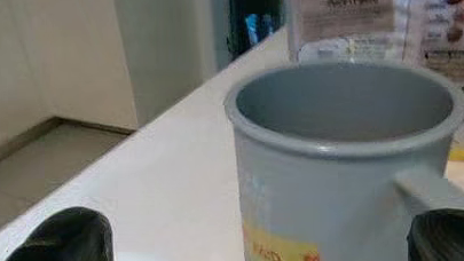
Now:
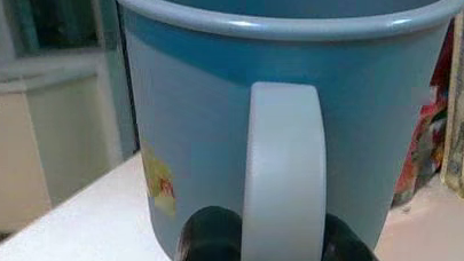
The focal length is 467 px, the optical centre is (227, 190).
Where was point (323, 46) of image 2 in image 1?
moved
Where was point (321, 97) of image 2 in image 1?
moved
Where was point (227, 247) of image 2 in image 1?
on the gripper
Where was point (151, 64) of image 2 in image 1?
moved
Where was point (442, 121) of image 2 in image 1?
out of view
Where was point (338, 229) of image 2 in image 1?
on the gripper
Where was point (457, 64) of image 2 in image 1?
out of view
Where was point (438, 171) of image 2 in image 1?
out of view
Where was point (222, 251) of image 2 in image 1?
on the gripper
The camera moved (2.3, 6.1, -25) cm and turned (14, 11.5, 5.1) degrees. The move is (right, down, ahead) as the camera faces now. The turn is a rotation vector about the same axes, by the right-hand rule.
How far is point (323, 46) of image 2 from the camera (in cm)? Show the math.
Same point in image 1: it moved, so can't triangulate
Depth ≈ 8.4 cm
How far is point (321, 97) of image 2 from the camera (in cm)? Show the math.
Same point in image 1: it moved, so can't triangulate
Depth ≈ 9.1 cm
